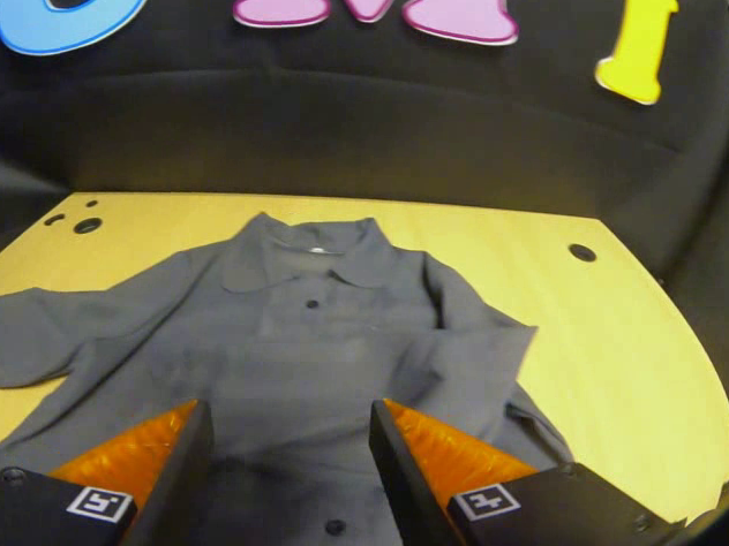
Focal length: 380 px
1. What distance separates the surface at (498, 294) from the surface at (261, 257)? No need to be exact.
The straight-line distance between the surface at (498, 294) and the surface at (261, 257) is 12 in.
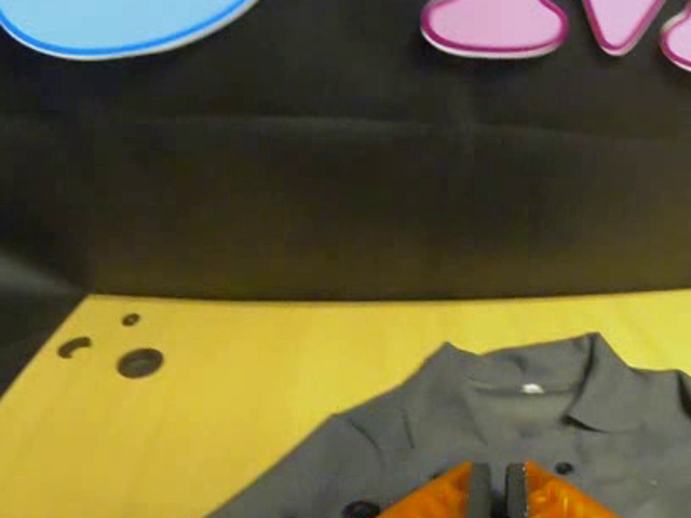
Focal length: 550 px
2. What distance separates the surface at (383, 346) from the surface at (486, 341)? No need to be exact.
The straight-line distance between the surface at (383, 346) and the surface at (486, 341) is 4 in.
